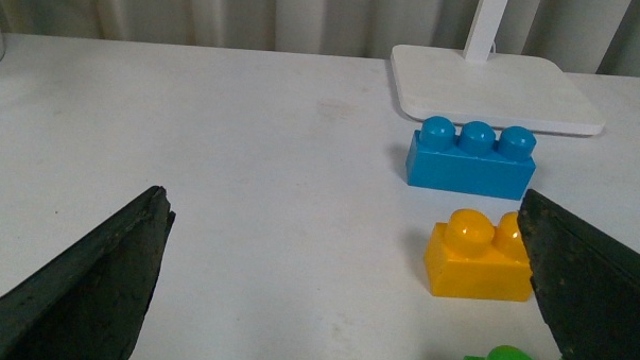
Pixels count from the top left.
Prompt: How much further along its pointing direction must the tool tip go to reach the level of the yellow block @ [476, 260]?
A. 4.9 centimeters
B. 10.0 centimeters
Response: B

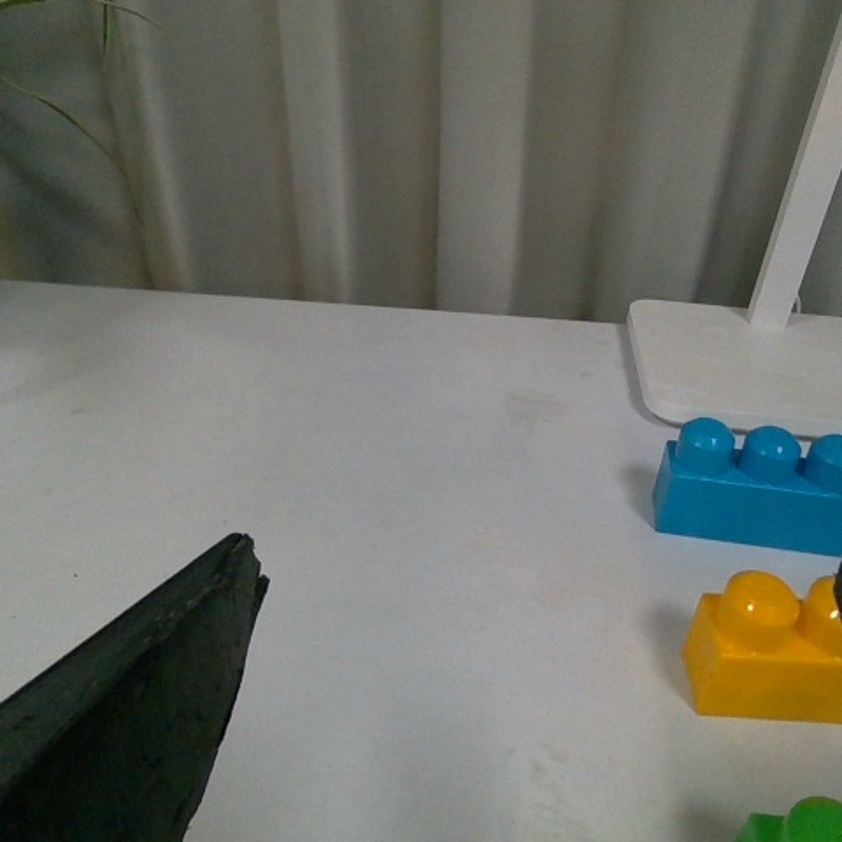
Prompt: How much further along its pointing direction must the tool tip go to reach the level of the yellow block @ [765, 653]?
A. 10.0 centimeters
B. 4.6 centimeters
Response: A

